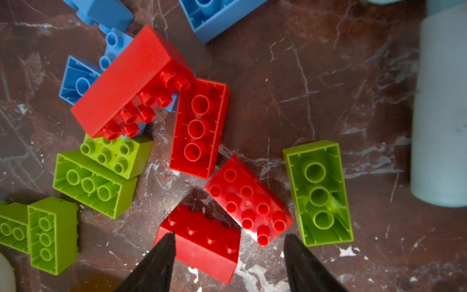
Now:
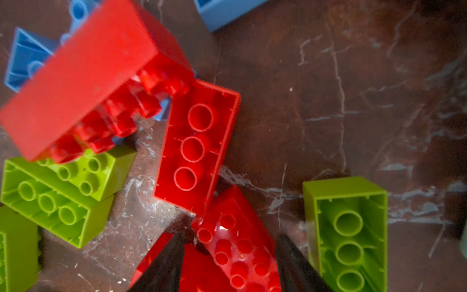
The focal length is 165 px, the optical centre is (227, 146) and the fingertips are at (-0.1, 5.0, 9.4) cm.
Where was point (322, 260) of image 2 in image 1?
[300, 204]
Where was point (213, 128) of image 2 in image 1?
[210, 112]
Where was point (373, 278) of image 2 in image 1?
[340, 215]
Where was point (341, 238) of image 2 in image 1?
[312, 185]
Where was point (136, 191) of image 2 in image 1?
[154, 173]
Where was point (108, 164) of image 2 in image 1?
[134, 148]
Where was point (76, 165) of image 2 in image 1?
[110, 153]
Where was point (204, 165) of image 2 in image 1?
[206, 142]
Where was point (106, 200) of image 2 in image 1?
[132, 180]
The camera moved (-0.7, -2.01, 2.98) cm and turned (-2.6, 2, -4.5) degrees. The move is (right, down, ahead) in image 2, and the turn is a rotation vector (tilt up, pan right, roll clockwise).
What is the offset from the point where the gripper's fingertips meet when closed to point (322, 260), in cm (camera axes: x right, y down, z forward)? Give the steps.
Match in image 1: (300, 204)
Lens distortion: small
Without the rotation = (300, 204) rotated by (2.6, -2, 4.5) degrees = (288, 200)
Shift in y = 200 - 260 = -60 px
Pixels from centre = 200 - 146 = 54 px
Depth = (focal length * move down - pixels from centre * move ahead) / shift = (165 * (-2.01) - 54 * 2.98) / (-60) = (-331.65 - 160.92) / (-60) = -492.57 / (-60) = 8.2 cm
Right of the camera ~ 4.8 cm
Down from the camera ~ 5.3 cm
From the fingertips = (right, down, depth) - fingertips = (4.8, 5.3, 8.2) - (-0.1, 5.0, 9.4) = (4.9, 0.3, -1.2) cm
Between the fingers? maybe
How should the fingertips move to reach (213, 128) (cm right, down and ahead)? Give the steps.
Match in image 1: (210, 112)
Lens distortion: small, but non-square pixels can throw off triangulation
Estimated depth ~ 8.5 cm
Right of the camera = (x - centre x) * depth / focal length = (213 - 227) * 8.5 / 165 = -0.7 cm
Down from the camera = (y - centre y) * depth / focal length = (128 - 146) * 8.5 / 165 = -0.9 cm
From the fingertips = (right, down, depth) - fingertips = (-0.7, -0.9, 8.5) - (-0.1, 5.0, 9.4) = (-0.6, -5.9, -0.9) cm
Between the fingers? no
